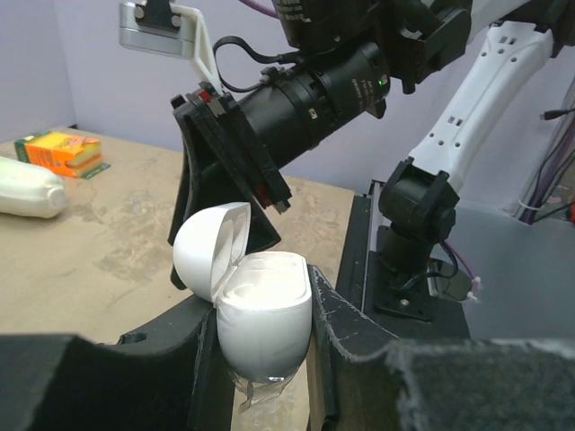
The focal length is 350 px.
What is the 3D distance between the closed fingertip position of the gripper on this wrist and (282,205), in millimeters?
94

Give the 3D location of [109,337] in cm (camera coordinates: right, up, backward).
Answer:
(-18.4, -11.9, -34.8)

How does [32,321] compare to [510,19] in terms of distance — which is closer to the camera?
[32,321]

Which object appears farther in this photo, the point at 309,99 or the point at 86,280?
the point at 86,280

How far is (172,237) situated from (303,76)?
0.163 metres

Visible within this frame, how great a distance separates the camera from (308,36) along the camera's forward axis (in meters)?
0.209

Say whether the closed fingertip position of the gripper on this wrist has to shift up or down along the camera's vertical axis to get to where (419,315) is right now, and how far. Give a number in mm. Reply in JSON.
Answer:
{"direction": "down", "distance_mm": 92}

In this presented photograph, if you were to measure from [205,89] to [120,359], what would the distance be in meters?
0.192

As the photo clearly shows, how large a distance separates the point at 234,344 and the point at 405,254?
0.399 metres

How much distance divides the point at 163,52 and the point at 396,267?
38.2cm

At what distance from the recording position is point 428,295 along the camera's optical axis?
1.473ft

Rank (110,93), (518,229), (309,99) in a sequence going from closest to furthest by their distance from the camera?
(309,99)
(518,229)
(110,93)

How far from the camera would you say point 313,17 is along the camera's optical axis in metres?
0.200

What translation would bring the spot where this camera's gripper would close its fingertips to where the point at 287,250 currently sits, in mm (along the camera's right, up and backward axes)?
(0, -23, -365)

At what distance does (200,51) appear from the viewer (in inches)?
8.03

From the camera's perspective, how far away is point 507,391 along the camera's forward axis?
31 mm

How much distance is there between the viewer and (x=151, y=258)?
0.458m

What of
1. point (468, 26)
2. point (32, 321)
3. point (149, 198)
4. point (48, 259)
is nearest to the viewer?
point (468, 26)

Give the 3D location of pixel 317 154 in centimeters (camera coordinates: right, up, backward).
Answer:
(5.3, 13.8, -76.2)

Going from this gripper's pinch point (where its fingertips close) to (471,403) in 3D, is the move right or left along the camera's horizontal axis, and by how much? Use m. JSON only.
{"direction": "right", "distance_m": 0.024}

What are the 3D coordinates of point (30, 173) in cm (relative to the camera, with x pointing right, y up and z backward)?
(-35.5, 6.0, -46.7)

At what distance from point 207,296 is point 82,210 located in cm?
52.5

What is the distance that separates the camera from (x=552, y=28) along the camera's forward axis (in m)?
0.371

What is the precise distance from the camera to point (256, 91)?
23.7 cm

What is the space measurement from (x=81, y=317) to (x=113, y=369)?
0.390 metres

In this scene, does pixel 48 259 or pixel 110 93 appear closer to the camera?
pixel 48 259

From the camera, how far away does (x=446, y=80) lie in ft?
2.070
